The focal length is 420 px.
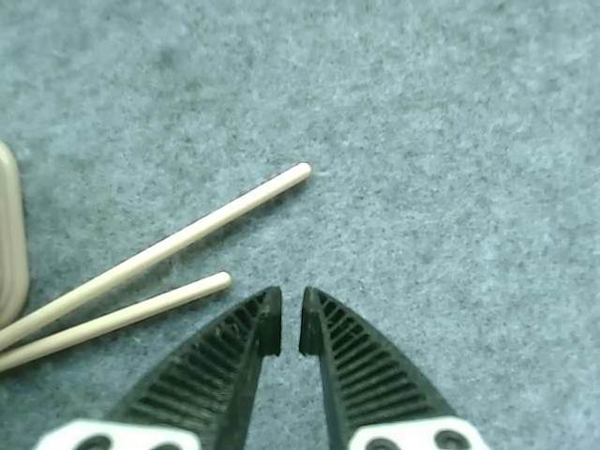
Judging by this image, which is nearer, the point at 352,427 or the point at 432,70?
the point at 352,427

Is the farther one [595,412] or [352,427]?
[595,412]

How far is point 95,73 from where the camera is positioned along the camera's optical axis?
23.0 centimetres

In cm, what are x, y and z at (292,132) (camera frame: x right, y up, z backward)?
(-0.2, 4.7, -22.8)

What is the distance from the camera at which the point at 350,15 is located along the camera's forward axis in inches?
9.39

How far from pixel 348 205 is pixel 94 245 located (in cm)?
13.2

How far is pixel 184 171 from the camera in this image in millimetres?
223

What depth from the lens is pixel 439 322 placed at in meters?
0.217

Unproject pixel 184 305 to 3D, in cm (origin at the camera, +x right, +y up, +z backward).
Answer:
(-5.5, -4.2, -21.1)

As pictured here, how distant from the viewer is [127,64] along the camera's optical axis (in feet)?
0.757

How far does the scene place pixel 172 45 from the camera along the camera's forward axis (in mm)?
233

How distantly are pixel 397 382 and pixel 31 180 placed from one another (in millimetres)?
212

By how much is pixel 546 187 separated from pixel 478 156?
0.039m

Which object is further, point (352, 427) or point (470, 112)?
point (470, 112)

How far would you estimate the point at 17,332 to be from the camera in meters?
0.191

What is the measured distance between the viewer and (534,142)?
232 millimetres

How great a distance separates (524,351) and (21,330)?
0.788 feet

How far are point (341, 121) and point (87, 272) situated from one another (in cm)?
15.2

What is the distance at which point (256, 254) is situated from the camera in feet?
0.717

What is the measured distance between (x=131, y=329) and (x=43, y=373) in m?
0.047

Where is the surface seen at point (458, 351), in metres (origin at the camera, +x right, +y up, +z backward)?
(0.082, -0.066, -0.215)
